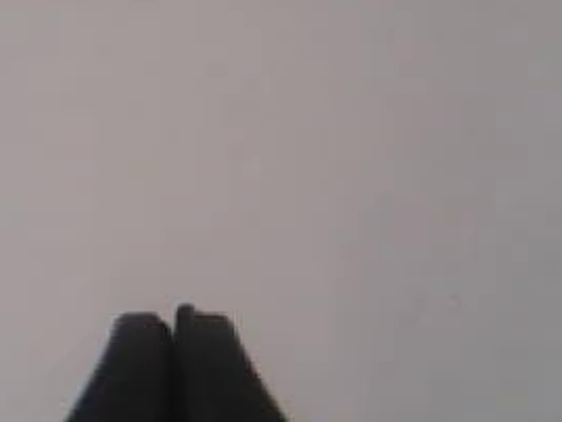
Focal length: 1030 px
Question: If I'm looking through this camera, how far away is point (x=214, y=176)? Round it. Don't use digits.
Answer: Thirty-two centimetres

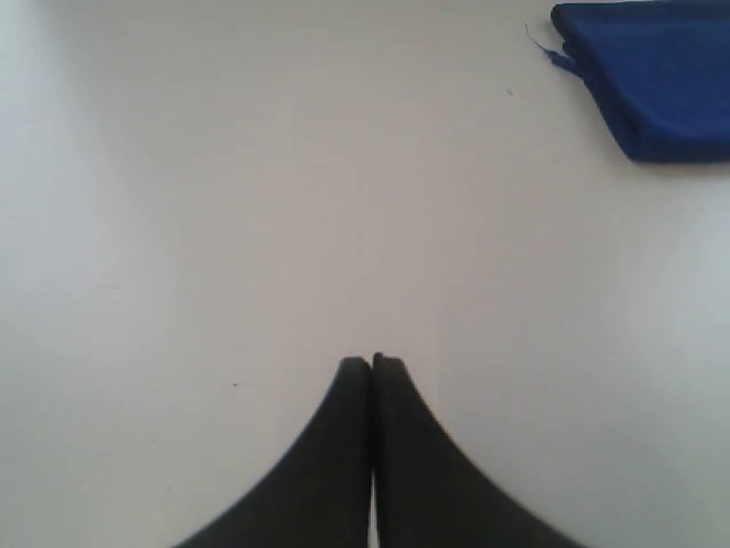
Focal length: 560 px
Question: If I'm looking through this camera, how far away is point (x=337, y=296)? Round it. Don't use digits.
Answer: Twenty-eight centimetres

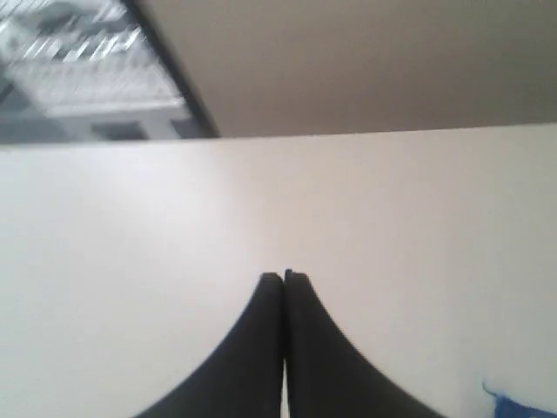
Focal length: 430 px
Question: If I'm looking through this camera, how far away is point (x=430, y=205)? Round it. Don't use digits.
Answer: Thirty-seven centimetres

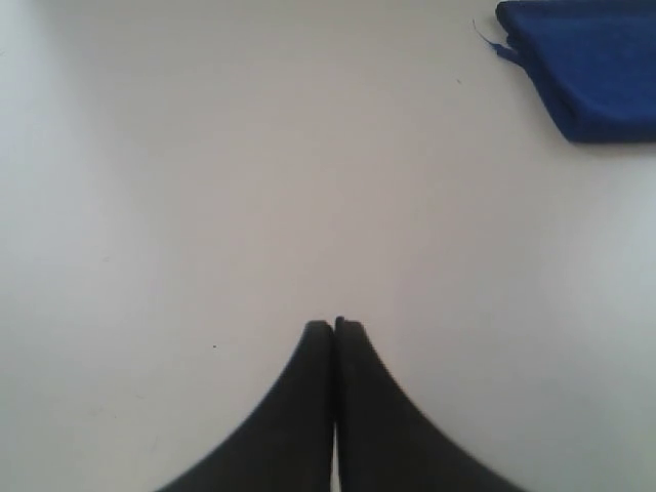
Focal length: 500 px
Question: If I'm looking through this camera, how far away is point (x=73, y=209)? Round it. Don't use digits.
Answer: Thirty centimetres

